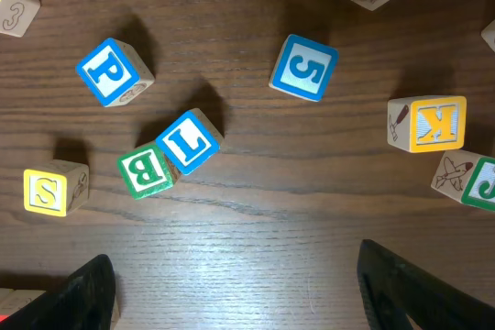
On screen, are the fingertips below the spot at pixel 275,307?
no

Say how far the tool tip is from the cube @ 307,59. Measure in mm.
126 mm

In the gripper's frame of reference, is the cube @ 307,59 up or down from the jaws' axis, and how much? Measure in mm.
55 mm up

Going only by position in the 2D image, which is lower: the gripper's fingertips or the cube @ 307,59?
the gripper's fingertips

